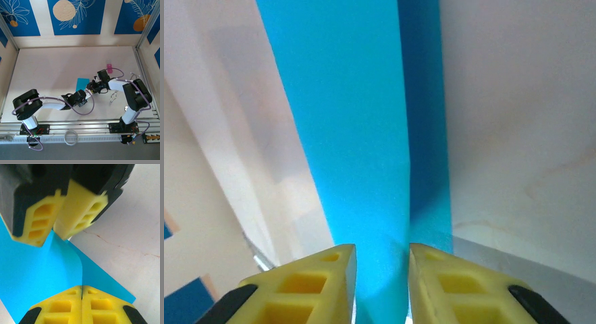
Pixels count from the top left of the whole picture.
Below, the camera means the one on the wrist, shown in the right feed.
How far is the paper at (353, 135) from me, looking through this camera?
roughly 120mm
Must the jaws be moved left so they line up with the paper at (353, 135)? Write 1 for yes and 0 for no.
1
